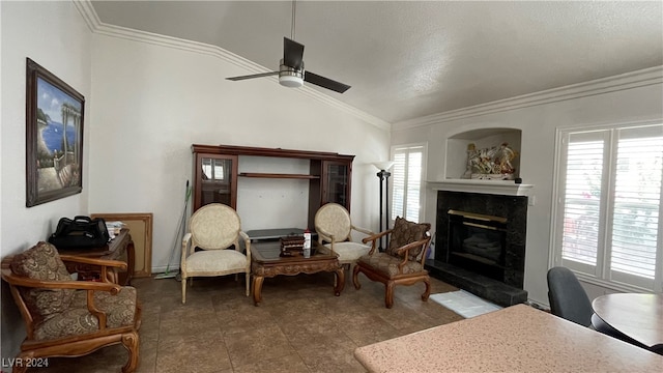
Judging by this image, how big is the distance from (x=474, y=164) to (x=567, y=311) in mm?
2902

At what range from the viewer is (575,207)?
319 cm

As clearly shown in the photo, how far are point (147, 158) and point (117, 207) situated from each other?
2.35ft

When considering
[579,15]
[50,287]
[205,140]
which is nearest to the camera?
[50,287]

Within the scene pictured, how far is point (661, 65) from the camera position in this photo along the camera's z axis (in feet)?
8.53

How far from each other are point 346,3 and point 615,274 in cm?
348

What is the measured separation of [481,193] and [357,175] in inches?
81.0

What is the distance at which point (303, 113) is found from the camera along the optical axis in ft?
16.4

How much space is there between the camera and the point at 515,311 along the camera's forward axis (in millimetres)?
1333

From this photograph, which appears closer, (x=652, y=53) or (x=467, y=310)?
(x=652, y=53)

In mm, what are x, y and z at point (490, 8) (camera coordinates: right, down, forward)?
(1223, -1366, 2412)

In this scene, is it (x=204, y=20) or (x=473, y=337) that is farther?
(x=204, y=20)

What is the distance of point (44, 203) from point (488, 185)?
4477mm

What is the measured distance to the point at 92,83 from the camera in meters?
3.76

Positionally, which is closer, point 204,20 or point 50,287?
point 50,287

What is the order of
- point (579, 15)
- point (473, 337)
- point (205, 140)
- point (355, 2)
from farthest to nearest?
point (205, 140) > point (355, 2) > point (579, 15) > point (473, 337)

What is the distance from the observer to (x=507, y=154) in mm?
4066

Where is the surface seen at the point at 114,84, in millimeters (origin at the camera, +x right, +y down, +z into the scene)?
(-2670, -1256, 3859)

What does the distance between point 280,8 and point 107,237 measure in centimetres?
267

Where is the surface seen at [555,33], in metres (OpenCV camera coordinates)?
(1.81, -1.23, 2.53)

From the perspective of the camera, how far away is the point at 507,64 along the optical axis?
3.09 meters

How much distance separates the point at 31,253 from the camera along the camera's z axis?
192cm

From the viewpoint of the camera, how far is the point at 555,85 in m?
3.27
